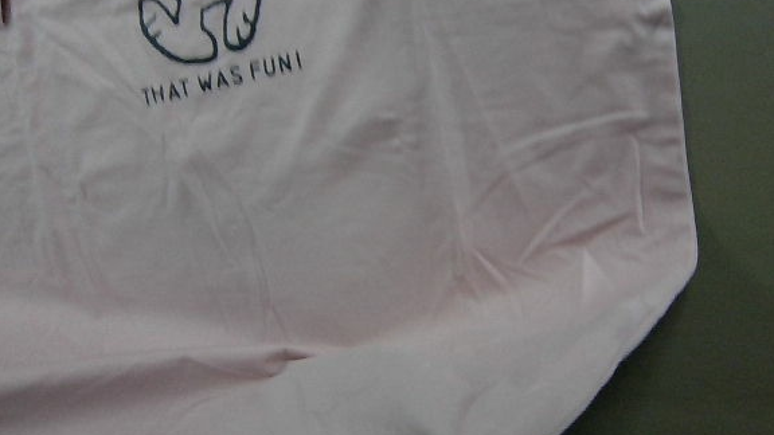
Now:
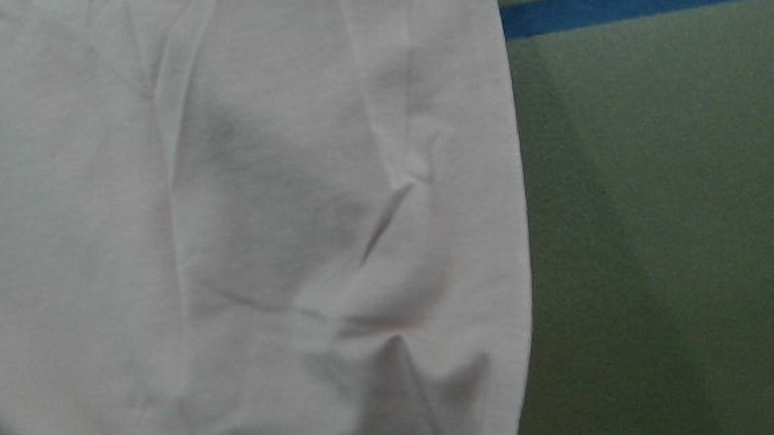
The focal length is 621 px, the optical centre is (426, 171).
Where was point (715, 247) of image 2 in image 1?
out of view
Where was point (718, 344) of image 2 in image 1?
out of view
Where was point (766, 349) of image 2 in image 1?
out of view
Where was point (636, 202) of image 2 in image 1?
out of view
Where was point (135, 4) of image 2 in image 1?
out of view
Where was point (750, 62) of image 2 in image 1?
out of view
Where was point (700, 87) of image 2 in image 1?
out of view
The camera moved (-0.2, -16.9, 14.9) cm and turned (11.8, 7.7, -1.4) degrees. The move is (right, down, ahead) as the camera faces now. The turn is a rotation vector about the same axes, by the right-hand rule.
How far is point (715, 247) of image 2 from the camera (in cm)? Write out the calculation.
Match in image 1: out of view, so can't triangulate
Depth by eye ≈ 16.2 cm
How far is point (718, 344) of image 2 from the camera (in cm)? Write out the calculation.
Match in image 1: out of view, so can't triangulate
Depth by eye ≈ 15.9 cm
